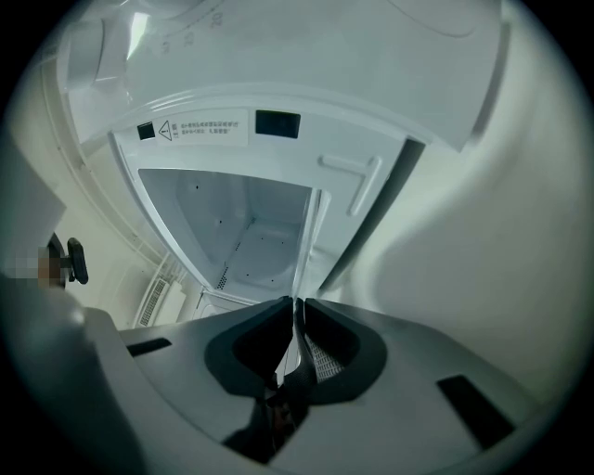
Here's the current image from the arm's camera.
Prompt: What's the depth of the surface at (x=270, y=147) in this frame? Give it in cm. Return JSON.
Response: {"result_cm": 6.7}

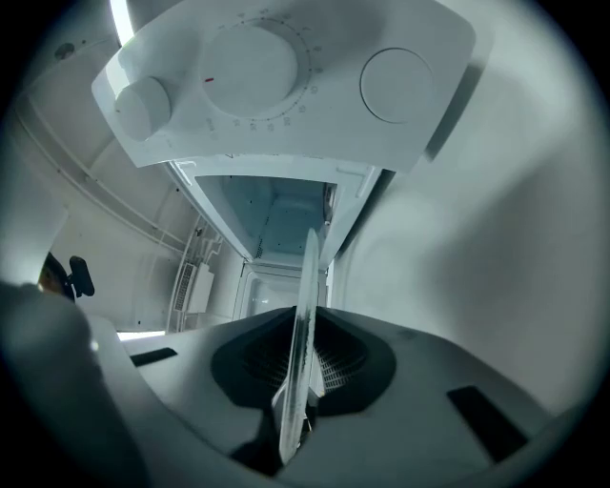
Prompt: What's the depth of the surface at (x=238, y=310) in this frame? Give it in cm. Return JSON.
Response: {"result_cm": 33.1}

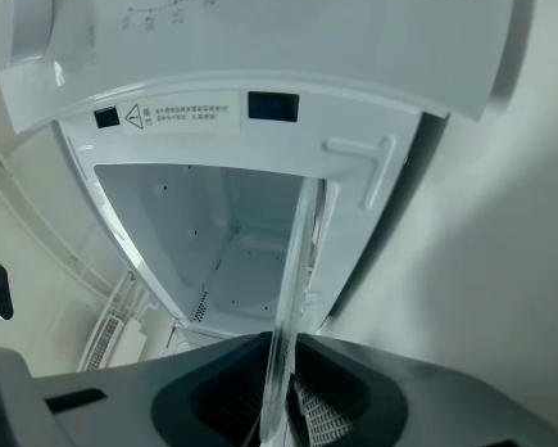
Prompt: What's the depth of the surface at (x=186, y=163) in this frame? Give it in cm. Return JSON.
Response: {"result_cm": 10.3}

